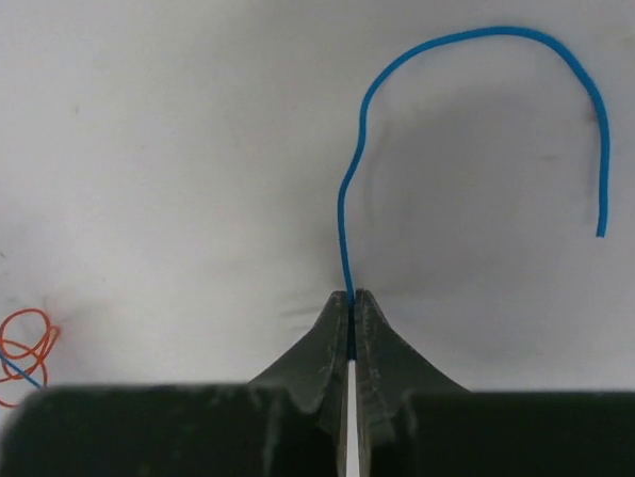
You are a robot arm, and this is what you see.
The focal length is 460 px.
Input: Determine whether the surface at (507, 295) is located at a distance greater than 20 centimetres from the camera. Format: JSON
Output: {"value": false}
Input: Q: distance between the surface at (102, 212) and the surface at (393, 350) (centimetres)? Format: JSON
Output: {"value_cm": 16.3}
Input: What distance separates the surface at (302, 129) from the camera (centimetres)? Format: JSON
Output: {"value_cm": 14.1}
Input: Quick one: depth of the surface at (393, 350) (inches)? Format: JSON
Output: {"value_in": 3.6}
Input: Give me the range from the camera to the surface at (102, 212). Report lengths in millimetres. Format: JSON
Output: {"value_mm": 208}
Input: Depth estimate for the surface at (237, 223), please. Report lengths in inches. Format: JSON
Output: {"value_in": 6.7}
